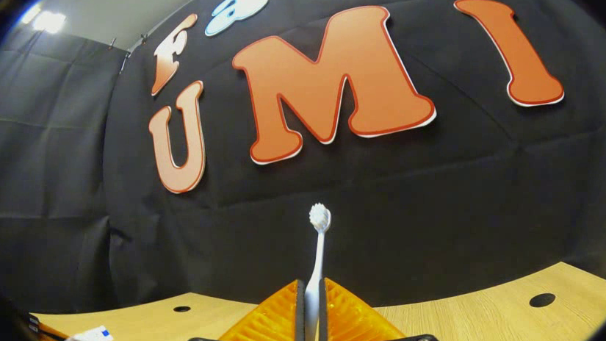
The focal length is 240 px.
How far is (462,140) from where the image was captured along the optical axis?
32.5 centimetres

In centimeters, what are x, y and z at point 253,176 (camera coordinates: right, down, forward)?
(-10.8, 1.5, 50.2)

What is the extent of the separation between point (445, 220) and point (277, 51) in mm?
510

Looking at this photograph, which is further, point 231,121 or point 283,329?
point 231,121

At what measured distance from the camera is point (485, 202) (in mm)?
309

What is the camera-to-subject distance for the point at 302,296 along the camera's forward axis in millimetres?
115

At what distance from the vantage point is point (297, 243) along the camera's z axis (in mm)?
463

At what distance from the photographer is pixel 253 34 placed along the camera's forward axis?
0.50 metres

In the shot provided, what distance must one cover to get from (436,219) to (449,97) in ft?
0.78

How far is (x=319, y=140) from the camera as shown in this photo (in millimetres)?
427

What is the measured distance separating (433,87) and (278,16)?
41.1cm

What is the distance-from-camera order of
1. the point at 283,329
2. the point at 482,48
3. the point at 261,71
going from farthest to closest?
1. the point at 261,71
2. the point at 482,48
3. the point at 283,329

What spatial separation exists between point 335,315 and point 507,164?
0.40m

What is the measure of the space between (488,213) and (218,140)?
1.969 ft

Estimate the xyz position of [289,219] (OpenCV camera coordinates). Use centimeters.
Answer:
(-2.9, 11.2, 46.8)

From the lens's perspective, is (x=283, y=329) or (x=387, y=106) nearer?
(x=283, y=329)

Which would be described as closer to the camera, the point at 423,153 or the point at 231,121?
the point at 423,153

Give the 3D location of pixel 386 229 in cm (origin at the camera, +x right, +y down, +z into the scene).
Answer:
(14.8, 11.7, 38.5)

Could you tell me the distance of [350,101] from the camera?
404 mm

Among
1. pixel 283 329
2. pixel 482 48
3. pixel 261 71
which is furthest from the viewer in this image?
pixel 261 71

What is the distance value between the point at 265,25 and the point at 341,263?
64.6 centimetres

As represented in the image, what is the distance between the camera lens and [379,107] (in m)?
0.38

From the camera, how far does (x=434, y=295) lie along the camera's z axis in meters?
0.34
